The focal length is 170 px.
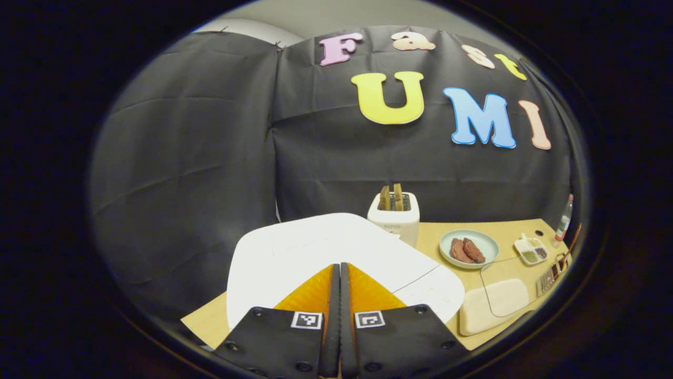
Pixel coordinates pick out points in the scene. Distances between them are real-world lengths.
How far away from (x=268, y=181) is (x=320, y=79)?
73.7cm

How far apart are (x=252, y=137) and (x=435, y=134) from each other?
0.912 m

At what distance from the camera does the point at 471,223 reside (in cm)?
54.3

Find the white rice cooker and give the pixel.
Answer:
(295, 253)

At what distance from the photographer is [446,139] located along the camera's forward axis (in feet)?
1.842

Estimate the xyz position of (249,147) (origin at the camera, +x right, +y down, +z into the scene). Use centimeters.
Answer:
(-48.2, -27.3, 79.9)

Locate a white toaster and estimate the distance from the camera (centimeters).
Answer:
(394, 217), 39.1 centimeters

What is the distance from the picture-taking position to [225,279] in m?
0.629

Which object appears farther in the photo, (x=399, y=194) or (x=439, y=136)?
(x=439, y=136)

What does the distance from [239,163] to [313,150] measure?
1.301 feet

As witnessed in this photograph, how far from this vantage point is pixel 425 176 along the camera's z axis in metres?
0.643

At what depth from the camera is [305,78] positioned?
763mm

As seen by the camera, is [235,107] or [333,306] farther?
[235,107]

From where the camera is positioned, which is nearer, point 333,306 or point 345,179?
point 333,306

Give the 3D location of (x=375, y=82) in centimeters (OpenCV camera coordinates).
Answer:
(17.4, -57.3, 61.7)

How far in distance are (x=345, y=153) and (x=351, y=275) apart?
27.14 inches

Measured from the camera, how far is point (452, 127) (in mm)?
532

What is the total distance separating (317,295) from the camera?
99mm

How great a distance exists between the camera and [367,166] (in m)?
0.737
